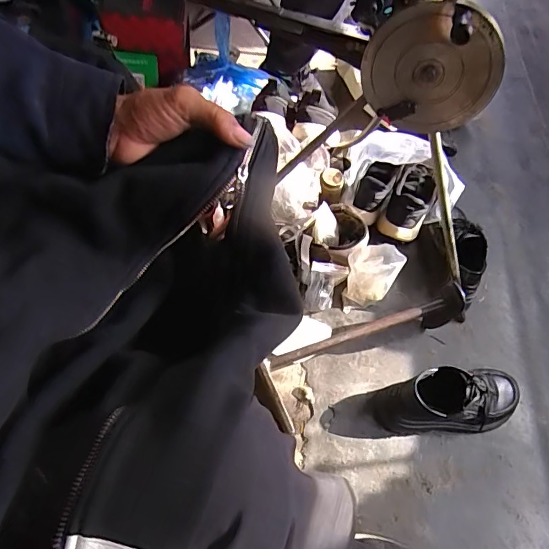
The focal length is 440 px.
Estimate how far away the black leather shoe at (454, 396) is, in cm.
71.9
